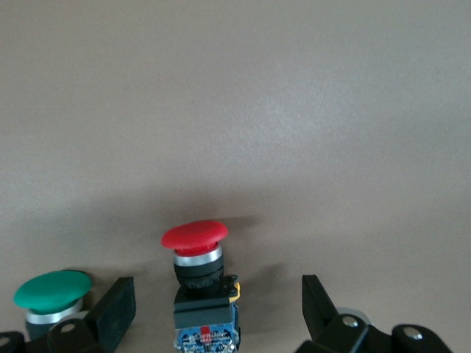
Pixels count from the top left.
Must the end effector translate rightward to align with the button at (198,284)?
No

